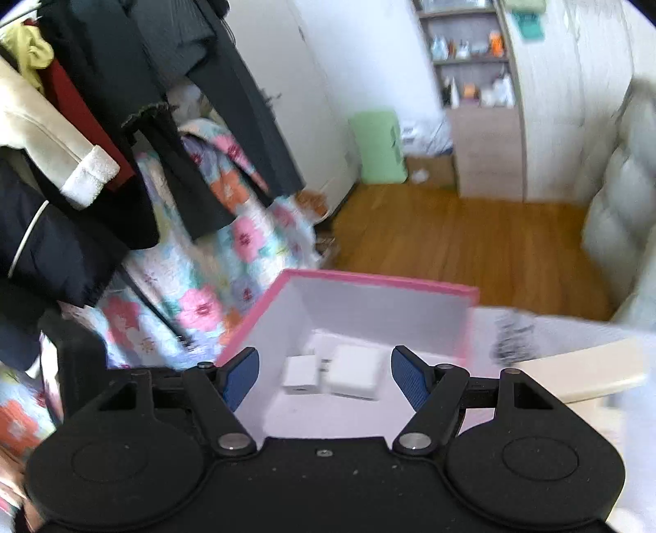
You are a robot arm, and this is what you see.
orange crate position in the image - not found
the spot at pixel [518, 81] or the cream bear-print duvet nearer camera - no cream bear-print duvet visible
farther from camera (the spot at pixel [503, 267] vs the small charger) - the spot at pixel [503, 267]
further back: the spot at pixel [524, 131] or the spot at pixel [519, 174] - the spot at pixel [519, 174]
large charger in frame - yes
